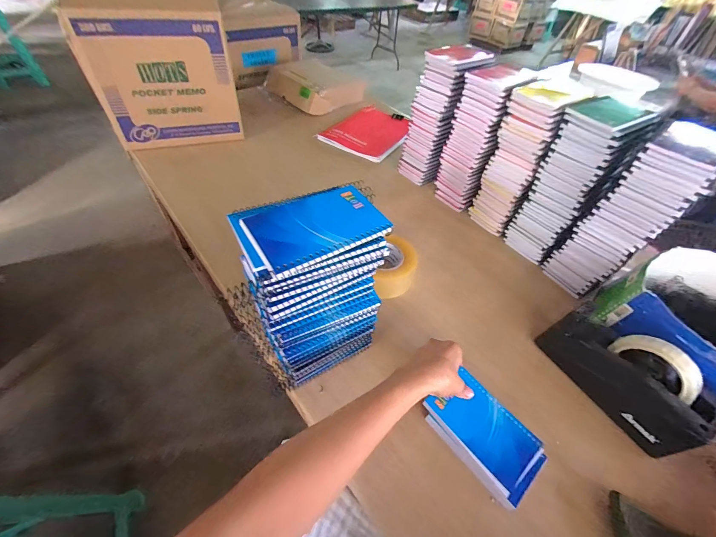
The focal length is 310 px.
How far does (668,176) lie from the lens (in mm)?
447

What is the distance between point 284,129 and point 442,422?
3.221ft

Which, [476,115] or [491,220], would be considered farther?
[491,220]

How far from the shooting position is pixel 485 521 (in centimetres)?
37.3

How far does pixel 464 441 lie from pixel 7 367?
2.089 metres

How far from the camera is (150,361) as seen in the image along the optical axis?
1.585 m

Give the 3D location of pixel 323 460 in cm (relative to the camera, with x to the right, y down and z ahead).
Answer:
(-3.1, 17.3, 28.4)

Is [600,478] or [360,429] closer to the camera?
[360,429]

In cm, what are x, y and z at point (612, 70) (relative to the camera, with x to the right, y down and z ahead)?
(154.7, -120.5, 190.9)

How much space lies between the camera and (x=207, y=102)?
88.2 centimetres

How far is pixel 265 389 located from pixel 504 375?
3.656 feet

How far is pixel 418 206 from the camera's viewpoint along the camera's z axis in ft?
2.670

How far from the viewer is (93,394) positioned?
1445 mm

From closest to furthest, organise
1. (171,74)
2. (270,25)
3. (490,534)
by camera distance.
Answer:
(490,534) → (171,74) → (270,25)

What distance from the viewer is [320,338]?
0.393m

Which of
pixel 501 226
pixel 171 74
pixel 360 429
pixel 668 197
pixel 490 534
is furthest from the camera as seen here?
pixel 171 74

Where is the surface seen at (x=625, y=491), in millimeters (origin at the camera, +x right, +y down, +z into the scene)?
(338, 282, 397)

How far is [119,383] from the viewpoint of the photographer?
149.4 centimetres

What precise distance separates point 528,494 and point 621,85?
244.0 cm

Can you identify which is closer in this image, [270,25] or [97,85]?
[97,85]

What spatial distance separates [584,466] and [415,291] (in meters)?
0.345

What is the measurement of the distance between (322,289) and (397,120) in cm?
96.8

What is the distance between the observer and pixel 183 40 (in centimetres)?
76.2
